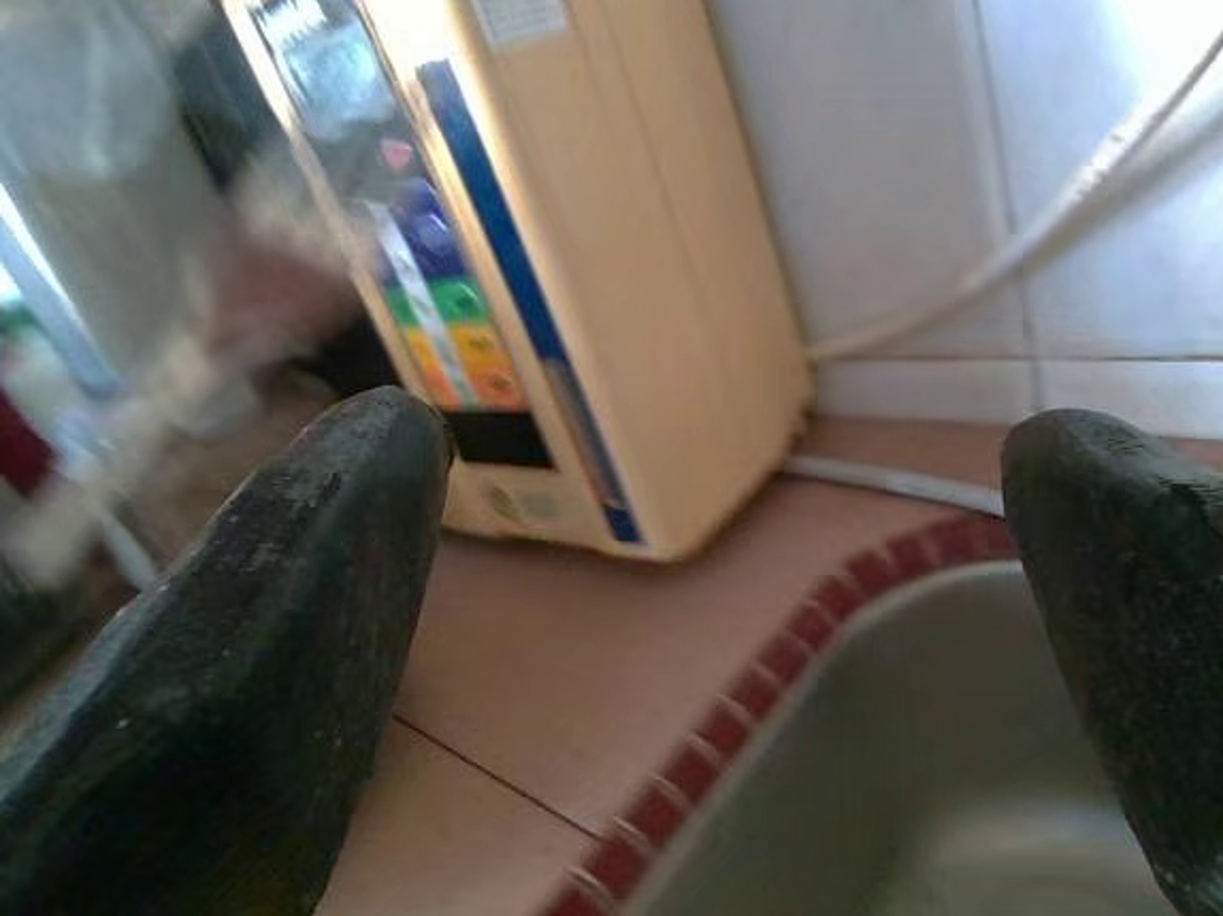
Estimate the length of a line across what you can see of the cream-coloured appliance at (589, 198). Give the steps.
Actual size ~ 19.2 cm
Edges: (365, 295), (739, 134)
Size in the image = sqrt((739 - 365)**2 + (295 - 134)**2) = 407 px
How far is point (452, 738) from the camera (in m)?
0.34
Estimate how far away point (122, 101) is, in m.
0.43
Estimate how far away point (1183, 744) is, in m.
0.07
